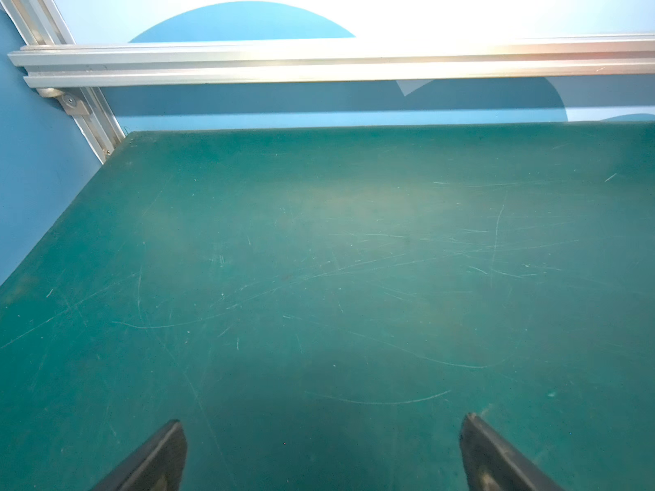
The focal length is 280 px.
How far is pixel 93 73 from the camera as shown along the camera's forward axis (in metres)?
0.295

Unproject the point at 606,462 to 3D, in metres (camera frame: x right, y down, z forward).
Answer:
(0.143, 0.103, 0.136)

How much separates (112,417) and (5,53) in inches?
14.22

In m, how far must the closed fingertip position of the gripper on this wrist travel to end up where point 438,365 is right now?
0.107

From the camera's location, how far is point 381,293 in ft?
0.663

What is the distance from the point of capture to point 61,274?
0.697 feet

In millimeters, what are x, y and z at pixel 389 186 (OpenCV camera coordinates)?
(63, -55, 289)

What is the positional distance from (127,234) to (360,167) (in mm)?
237

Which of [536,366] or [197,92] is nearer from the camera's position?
[536,366]

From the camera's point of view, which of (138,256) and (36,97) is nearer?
(138,256)

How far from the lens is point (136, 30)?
0.316 metres

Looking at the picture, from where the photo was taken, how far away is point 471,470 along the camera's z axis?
85 millimetres

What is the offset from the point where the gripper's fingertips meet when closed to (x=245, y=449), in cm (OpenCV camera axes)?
(-4.0, 4.3, 4.7)

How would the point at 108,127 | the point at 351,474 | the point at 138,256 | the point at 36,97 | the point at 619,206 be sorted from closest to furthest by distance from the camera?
the point at 351,474
the point at 138,256
the point at 619,206
the point at 36,97
the point at 108,127

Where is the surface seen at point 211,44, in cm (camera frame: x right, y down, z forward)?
(-12.5, -19.9, 30.6)

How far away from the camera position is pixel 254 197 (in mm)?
277

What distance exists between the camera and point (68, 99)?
1.063 feet

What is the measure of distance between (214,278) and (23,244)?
0.221m

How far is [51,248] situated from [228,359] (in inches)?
7.81

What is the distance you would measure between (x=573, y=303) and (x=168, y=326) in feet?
0.945

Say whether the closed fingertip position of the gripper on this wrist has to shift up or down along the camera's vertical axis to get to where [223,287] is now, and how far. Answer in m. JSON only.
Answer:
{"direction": "up", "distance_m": 0.028}

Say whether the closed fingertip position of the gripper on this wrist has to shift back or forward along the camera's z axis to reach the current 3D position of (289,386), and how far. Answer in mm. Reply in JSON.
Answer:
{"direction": "forward", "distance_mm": 68}

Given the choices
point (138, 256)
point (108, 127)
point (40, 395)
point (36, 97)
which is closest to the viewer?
point (40, 395)

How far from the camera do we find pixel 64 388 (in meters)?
0.155

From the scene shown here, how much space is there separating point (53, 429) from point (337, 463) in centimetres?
15.9

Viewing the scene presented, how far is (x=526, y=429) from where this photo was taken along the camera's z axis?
0.145 m
